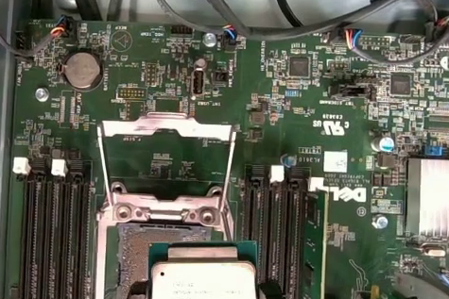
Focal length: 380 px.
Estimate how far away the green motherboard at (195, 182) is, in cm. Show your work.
True span ≈ 22.9 cm
Opposite edges: (10, 182), (428, 182)
Span in pixels = 428 − 10 = 418 px
Distance from the camera = focal length × true span / span in pixels = 380 × 22.9 / 418 = 20.8 cm
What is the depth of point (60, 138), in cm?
21.3
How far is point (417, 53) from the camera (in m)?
0.212
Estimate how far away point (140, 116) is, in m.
0.212
